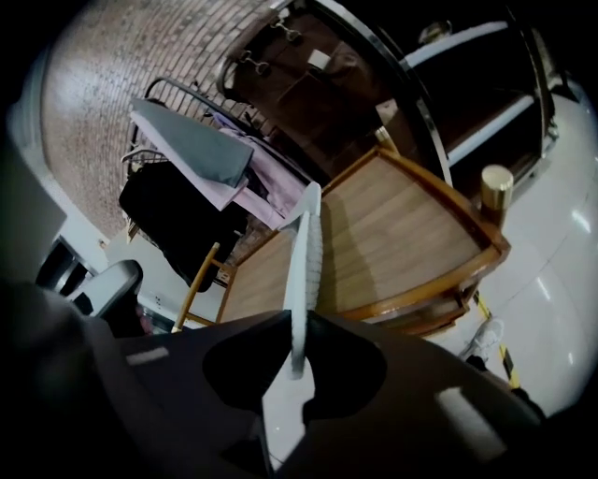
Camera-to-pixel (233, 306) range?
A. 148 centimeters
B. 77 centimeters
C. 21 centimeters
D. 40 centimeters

D. 40 centimeters

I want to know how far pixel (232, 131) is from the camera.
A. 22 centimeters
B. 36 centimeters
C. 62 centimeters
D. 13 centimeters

B. 36 centimeters

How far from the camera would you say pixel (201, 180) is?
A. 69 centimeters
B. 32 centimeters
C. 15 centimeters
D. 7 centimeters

B. 32 centimeters

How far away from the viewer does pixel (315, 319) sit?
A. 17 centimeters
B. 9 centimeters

B. 9 centimeters

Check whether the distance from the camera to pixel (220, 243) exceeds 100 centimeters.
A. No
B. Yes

A. No

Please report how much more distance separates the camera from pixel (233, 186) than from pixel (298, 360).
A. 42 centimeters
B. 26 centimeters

B. 26 centimeters

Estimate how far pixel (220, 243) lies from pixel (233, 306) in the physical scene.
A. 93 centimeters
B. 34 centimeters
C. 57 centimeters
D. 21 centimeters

B. 34 centimeters

